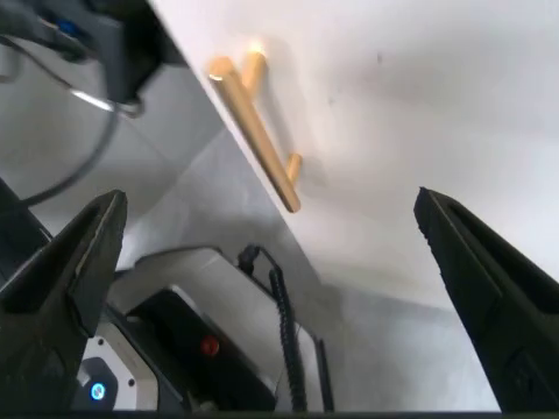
The spot at pixel x=366, y=373 has a depth from the camera of 74.1 centimeters.
With the spot at pixel x=147, y=298 set to zero depth, the spot at pixel x=358, y=342 sits at 12.1 centimeters.
The spot at pixel x=398, y=346 has a depth from the camera of 74.1 centimeters.
From the viewpoint of this photo, the spot at pixel x=182, y=355 is 58.5 centimeters away.
Between the spot at pixel x=358, y=309 and the spot at pixel x=141, y=298, the greater distance from the camera belongs to the spot at pixel x=358, y=309.
As the crow flies, the spot at pixel x=141, y=298 to the spot at pixel x=182, y=355 is 12.9 centimeters.
